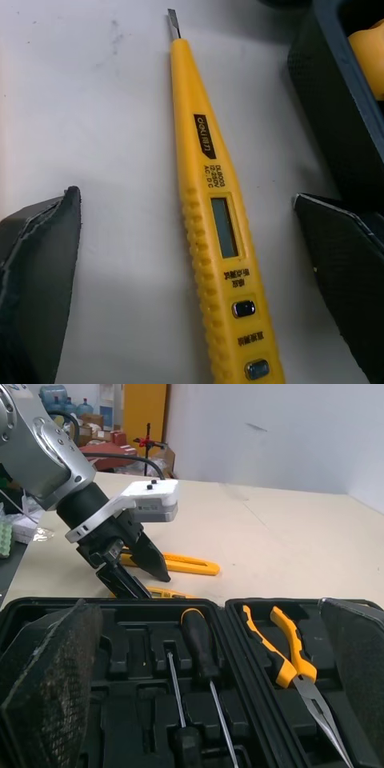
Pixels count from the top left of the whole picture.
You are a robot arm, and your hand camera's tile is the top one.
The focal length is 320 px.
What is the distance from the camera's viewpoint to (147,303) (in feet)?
0.302

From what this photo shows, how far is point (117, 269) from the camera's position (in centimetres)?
9.5

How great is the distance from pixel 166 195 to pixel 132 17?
7.4 cm

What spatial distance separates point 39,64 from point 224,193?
0.084m

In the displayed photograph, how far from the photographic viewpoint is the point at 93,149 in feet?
0.348

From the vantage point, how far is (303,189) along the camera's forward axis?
11.0cm

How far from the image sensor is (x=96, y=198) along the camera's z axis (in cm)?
10.2

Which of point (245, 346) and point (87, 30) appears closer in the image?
point (245, 346)

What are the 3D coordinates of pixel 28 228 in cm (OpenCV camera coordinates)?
(-3.5, 0.8, 6.5)

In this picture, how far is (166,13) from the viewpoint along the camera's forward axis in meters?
0.123

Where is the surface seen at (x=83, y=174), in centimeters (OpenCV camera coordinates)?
(-3.7, -0.6, 10.3)

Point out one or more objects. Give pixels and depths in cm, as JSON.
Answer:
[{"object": "yellow tester pen", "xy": [217, 232], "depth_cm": 8.9}]

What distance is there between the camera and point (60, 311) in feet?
0.236

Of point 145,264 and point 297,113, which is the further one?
point 297,113

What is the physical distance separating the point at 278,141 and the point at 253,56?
0.036 metres

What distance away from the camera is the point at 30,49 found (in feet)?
0.372

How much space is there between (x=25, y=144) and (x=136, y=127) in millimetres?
38
